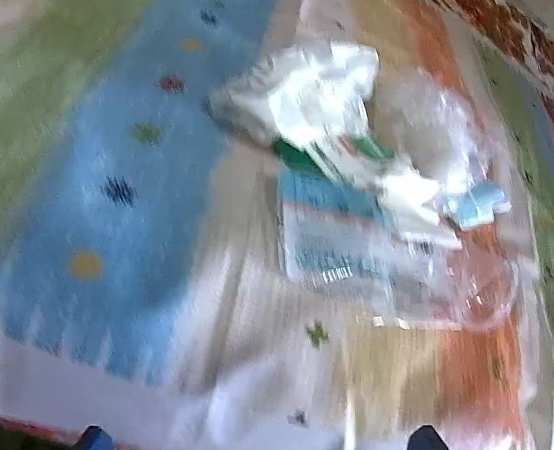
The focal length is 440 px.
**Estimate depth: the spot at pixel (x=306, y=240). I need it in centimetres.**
28 cm

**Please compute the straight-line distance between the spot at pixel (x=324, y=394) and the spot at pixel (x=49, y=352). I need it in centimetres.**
16 cm

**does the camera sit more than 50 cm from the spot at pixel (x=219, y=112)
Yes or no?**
No

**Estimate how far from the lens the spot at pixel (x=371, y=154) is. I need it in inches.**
14 in

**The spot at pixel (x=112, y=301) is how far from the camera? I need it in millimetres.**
224 mm

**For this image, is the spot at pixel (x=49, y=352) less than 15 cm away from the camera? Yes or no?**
No

